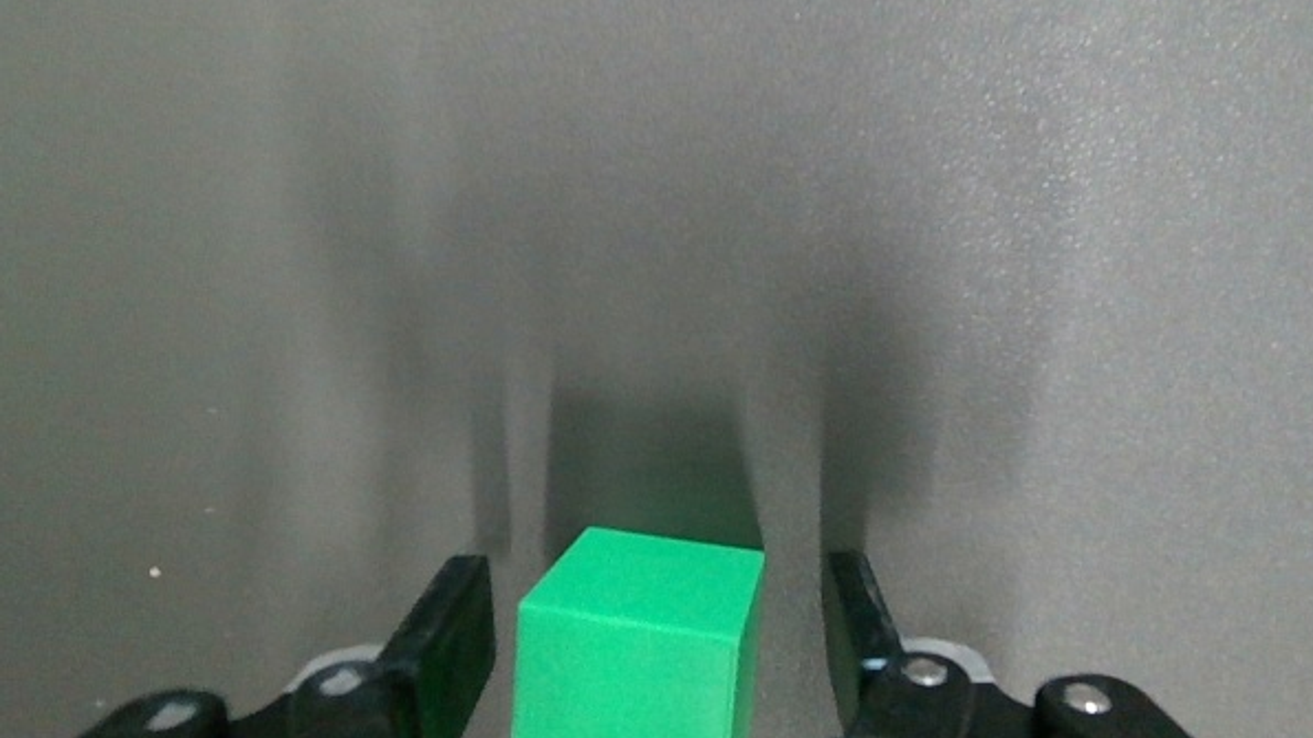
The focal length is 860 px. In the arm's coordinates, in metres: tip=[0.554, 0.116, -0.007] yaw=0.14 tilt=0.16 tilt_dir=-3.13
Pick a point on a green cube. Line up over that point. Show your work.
Green cube: pixel (633, 695)
Going straight down, the gripper lands at: (658, 629)
Offset right in the image ≈ 0.005 m, after correcting for the viewing angle (in raw pixels, the point is left of the landing spot)
Offset up in the image ≈ 0.006 m, after correcting for the viewing angle (in raw pixels, the point is below the landing spot)
Image right, in the arm's axes = (cos(yaw), sin(yaw)) = (cos(0.14), sin(0.14)) = (0.990, 0.140)
Image up, in the arm's axes = (-sin(yaw), cos(yaw)) = (-0.140, 0.990)
Move = offset right * image right + offset up * image up = 0.005 * (0.990, 0.140) + 0.006 * (-0.140, 0.990) = (0.004, 0.007) m
Goal = tip + move = (0.554, 0.116) + (0.004, 0.007) = (0.558, 0.123) m
Length of the move = sqrt(0.004^2 + 0.007^2) = 0.008 m
Lined up before the move (within 0.02 m)? 0.008 < 0.02, so yes
